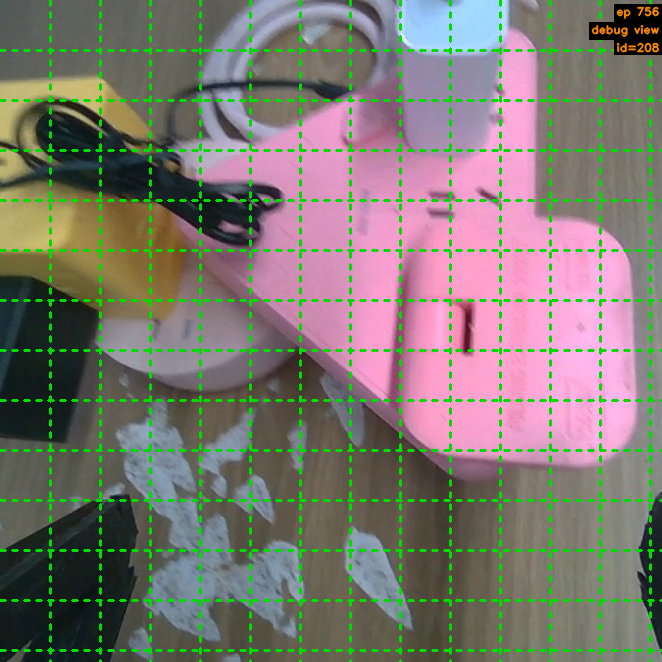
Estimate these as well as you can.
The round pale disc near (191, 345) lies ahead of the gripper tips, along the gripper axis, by 10.5 cm.
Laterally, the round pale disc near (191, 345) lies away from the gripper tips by 7.0 cm to the left.
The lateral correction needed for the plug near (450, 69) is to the right.
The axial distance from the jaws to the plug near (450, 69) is 8.4 cm.
